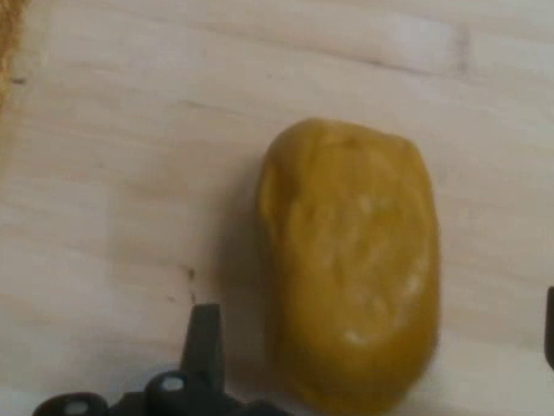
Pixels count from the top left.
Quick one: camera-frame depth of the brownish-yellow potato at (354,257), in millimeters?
Roughly 208mm.
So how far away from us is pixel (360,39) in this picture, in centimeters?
Roughly 29cm.
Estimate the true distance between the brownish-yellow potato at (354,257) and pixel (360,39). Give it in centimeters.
Roughly 11cm.
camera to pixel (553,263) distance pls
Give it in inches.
Roughly 10in.
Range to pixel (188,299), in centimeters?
Roughly 25cm.
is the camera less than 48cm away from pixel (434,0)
Yes.
